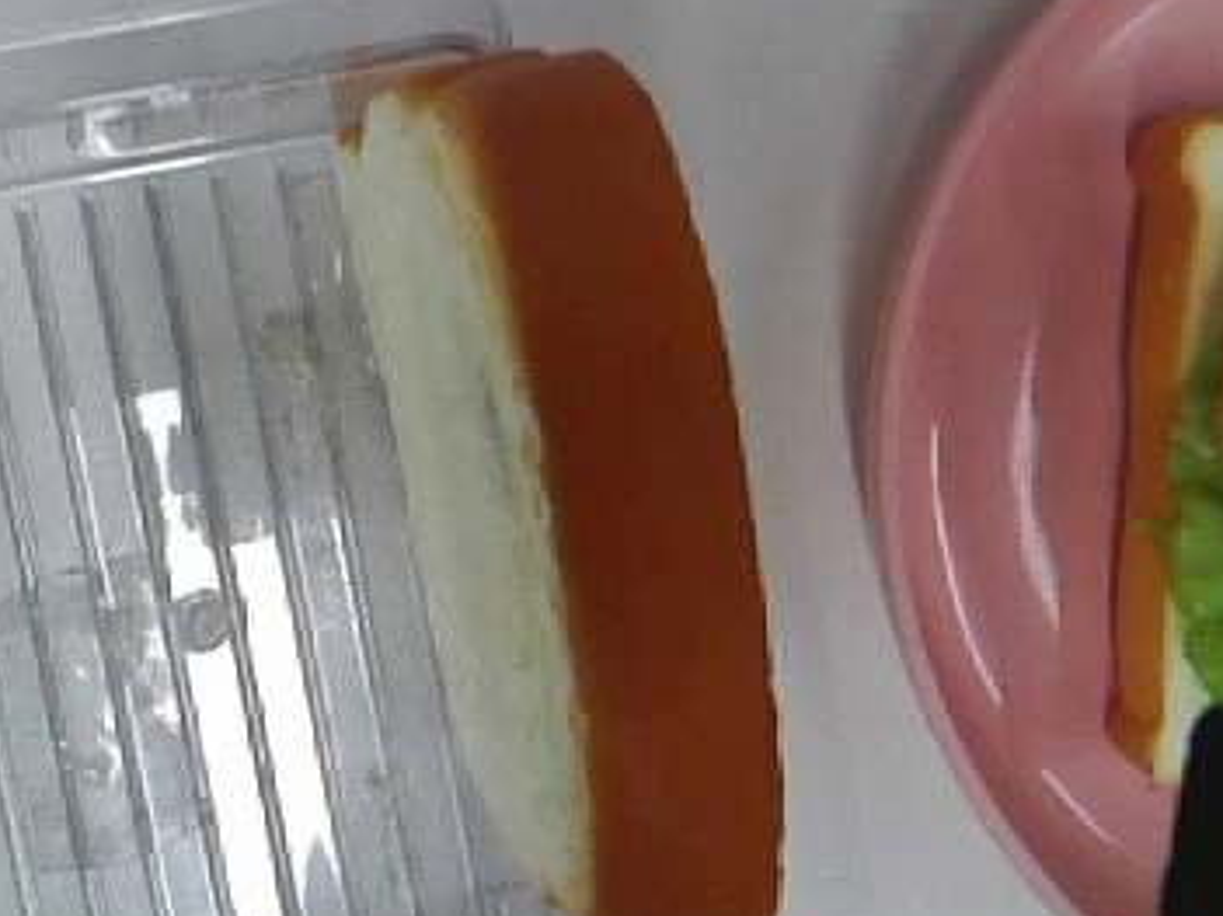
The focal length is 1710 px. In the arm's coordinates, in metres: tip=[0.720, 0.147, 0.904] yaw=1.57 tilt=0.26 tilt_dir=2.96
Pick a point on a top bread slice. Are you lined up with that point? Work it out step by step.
Top bread slice: at (555, 499)
Spot straight below the gripper: (413, 490)
Error right in the picture ≈ 0.009 m
Error up in the picture ≈ 0.017 m
Picture right, in the arm's axes = (cos(yaw), sin(yaw)) = (cos(1.57), sin(1.57)) = (0.001, 1.000)
Picture up, in the arm's axes = (-sin(yaw), cos(yaw)) = (-1.000, 0.001)
Move = error right × picture right + error up × picture up = 0.009 × (0.001, 1.000) + 0.017 × (-1.000, 0.001) = (-0.017, 0.009) m
New position = tip + move = (0.720, 0.147) + (-0.017, 0.009) = (0.703, 0.156) m
Distance to move = √((-0.017)² + 0.009²) = 0.019 m
Lined up (within 0.02 m)? 0.019 < 0.02, so yes
